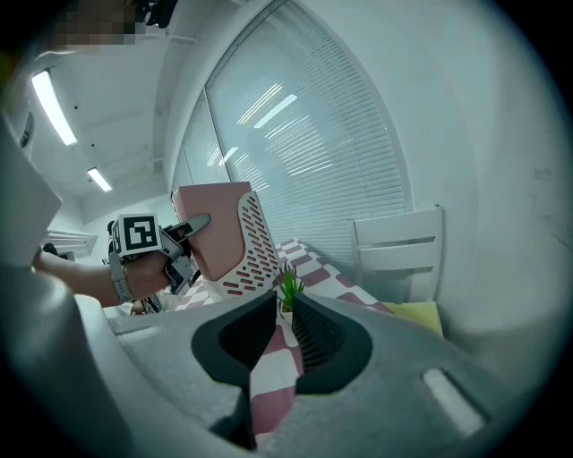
1. Which of the point at 205,271 or the point at 257,268 is the shorter distance from the camera?
the point at 205,271
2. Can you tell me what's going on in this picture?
In a white room with blinds, an arm wearing a gripper device with a black-and-white marker holds a pink and white container over a table with a checkered cloth, with a small plant and a white chair nearby.
3. Which object lies further away from the lens, the point at 219,151 or the point at 378,153?
the point at 219,151
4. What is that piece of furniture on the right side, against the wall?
It is a white chair with a slatted back.
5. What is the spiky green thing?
It is a small plant with pointed leaves.
6. What is the depth value of the spot at pixel 212,235?
0.306 m
7. Quick one: depth of the point at 169,142?
2.025 m
